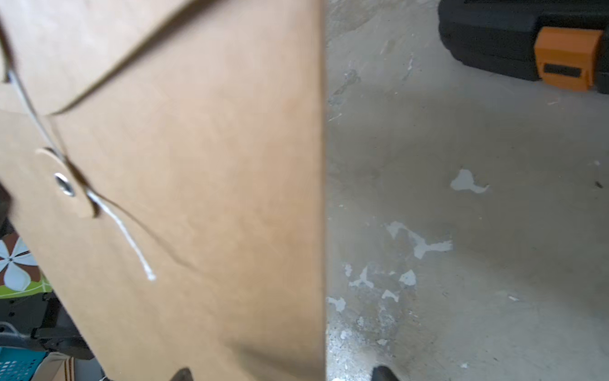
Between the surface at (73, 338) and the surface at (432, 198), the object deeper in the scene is the surface at (73, 338).
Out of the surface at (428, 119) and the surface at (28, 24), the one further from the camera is the surface at (428, 119).
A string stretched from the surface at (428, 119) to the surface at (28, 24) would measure 35.1 cm.
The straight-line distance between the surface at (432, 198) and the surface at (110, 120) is 29.6 cm.
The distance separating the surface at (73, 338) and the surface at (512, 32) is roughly 58.1 cm.
